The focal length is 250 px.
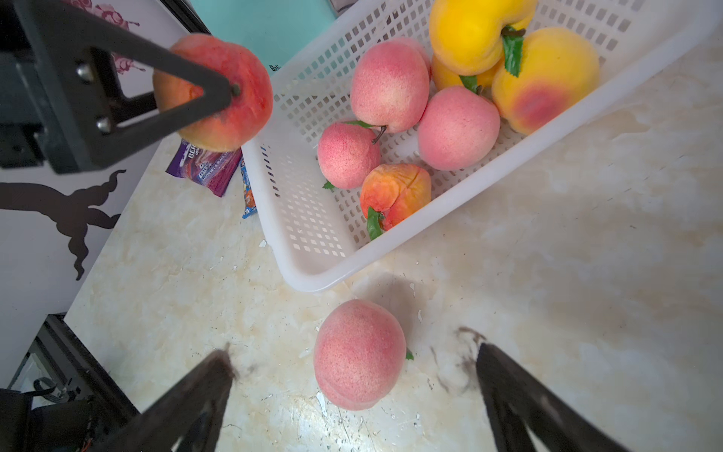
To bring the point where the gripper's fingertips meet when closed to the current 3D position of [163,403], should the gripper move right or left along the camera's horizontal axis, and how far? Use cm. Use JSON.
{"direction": "left", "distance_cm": 5.2}

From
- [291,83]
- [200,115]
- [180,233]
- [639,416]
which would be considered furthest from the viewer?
[180,233]

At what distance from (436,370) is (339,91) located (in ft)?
1.084

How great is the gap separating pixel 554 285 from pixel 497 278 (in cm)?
4.5

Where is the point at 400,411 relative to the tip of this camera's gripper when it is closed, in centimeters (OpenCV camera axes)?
(4.4, 12.0, 14.4)

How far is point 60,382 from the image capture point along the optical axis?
440mm

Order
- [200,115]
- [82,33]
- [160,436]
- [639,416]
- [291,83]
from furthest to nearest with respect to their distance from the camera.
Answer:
[291,83] > [639,416] > [200,115] > [82,33] > [160,436]

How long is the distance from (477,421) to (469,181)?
191mm

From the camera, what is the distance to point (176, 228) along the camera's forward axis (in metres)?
0.471

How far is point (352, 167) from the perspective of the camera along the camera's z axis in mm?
282

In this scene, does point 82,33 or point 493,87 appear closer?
point 82,33

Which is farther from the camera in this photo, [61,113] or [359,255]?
[359,255]

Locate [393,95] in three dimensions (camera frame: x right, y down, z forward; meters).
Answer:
(0.036, -0.102, 0.224)

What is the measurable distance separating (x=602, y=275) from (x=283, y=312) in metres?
0.329

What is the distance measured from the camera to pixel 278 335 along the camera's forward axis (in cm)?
31.5

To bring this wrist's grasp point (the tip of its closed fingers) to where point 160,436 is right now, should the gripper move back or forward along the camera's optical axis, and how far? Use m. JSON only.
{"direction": "back", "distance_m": 0.033}

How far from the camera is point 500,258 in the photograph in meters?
0.250

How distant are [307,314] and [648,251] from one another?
1.079 feet

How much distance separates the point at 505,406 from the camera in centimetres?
7.7

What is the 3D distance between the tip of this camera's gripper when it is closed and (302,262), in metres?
0.137

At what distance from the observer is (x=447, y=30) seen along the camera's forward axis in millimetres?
214

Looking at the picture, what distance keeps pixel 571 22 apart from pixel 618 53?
0.055 meters

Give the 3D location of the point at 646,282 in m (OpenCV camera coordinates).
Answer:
(0.237, 0.048, 0.205)

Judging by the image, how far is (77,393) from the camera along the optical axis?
41.0cm

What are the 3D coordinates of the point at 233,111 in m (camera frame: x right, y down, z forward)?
(-0.081, -0.068, 0.172)

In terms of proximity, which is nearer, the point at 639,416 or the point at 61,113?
the point at 61,113

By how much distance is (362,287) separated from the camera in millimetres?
296
